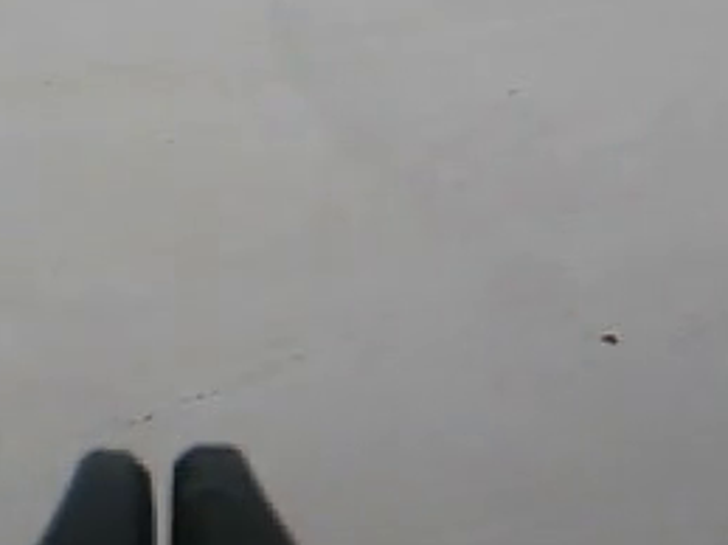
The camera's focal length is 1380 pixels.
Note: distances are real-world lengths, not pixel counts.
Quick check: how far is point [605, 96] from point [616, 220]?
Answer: about 0.064 metres
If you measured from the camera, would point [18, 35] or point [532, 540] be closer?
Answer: point [532, 540]
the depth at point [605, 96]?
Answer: about 0.473 metres
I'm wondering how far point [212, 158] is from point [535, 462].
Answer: about 0.151 metres
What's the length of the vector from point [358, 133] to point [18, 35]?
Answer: about 0.139 metres
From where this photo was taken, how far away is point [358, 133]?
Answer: about 0.455 metres
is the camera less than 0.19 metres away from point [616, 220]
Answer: nope
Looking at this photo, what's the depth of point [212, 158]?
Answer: about 0.443 metres
